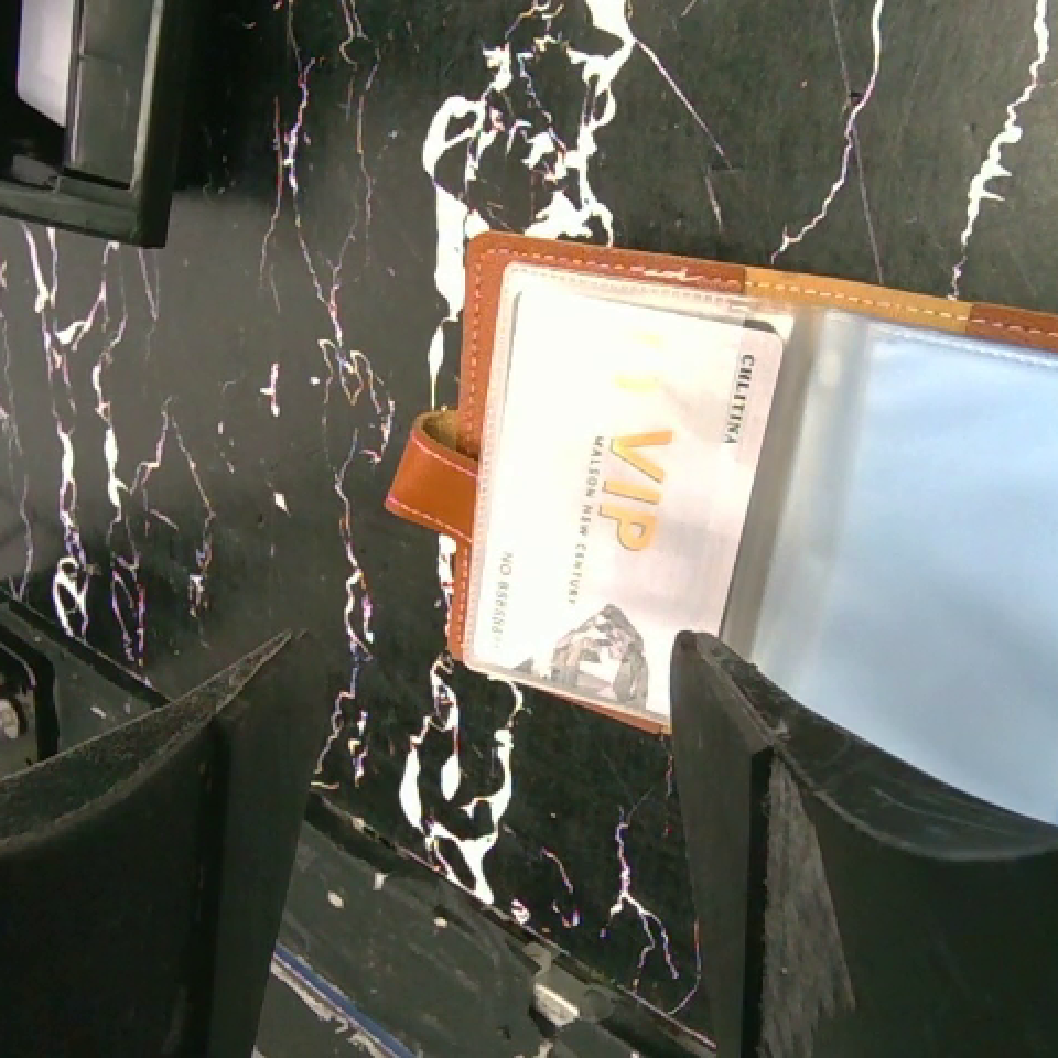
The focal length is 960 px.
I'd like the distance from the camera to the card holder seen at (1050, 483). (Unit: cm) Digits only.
16.0
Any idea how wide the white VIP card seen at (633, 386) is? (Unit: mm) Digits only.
56
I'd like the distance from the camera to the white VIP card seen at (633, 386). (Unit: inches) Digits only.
7.5
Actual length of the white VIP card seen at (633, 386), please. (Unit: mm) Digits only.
88
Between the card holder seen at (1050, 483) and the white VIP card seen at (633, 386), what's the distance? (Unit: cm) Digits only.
7.7
